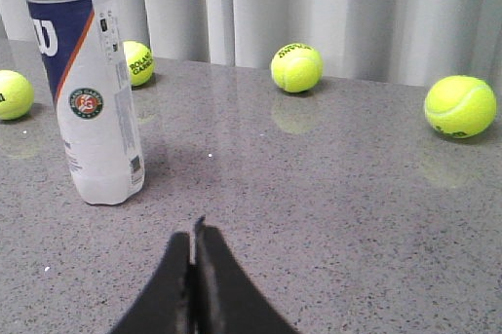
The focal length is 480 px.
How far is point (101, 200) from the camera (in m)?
0.472
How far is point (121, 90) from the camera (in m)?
0.422
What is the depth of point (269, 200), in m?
0.465
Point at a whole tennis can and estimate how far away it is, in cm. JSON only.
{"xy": [90, 97], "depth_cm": 41.0}
